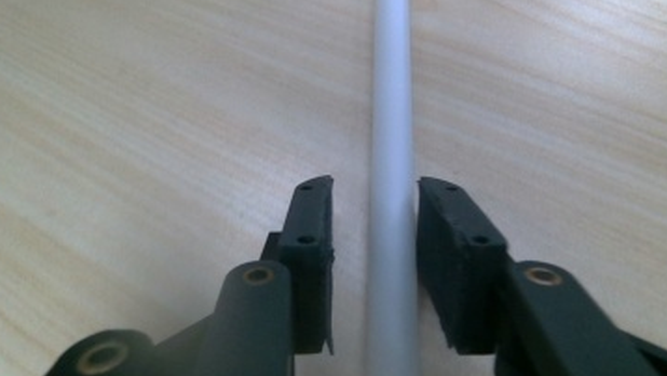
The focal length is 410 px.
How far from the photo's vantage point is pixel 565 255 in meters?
0.115

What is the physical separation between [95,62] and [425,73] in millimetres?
115

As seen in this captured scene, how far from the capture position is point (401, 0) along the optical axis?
146 mm

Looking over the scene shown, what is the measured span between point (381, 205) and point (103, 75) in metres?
0.108

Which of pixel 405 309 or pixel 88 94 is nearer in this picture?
pixel 405 309

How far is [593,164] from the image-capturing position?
4.92 inches

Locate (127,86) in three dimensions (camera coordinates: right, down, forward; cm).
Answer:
(-7.0, -3.5, 13.8)

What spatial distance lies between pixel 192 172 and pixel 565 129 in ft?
0.393

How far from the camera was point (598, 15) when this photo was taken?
5.80 inches

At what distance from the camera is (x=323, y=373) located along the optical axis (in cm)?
10.4

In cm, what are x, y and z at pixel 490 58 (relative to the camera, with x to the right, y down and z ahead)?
(5.5, -4.5, 14.0)

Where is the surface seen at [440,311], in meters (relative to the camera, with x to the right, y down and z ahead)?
(0.022, 0.025, 0.082)

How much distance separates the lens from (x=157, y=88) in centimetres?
13.7

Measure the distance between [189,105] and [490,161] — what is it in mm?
99

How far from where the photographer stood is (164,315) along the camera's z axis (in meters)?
0.110

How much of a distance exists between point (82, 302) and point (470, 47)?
5.75 inches

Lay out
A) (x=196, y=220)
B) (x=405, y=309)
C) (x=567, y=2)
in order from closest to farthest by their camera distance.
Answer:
(x=405, y=309) < (x=196, y=220) < (x=567, y=2)

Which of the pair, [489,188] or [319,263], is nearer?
[319,263]

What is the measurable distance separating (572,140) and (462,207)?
72mm

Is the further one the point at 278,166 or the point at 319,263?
the point at 278,166

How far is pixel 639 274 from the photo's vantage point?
0.368 ft

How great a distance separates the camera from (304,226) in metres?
0.077

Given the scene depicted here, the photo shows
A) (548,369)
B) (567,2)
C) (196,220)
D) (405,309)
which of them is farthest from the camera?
(567,2)
